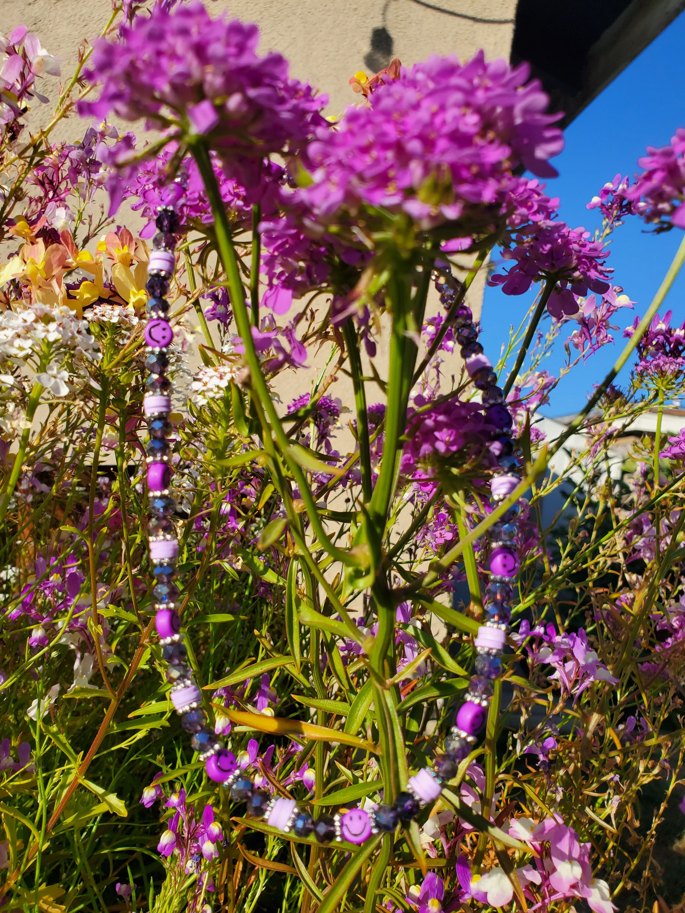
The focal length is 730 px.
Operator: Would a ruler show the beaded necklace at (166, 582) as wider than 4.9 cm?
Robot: yes
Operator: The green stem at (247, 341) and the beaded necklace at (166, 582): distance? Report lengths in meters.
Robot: The distance is about 0.086 m.
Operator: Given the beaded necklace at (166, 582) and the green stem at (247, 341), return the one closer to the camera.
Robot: The green stem.
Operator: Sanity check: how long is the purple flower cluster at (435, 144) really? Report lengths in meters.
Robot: Around 0.052 m long.
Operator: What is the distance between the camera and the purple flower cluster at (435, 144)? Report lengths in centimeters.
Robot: Somewhere near 13.8 cm.
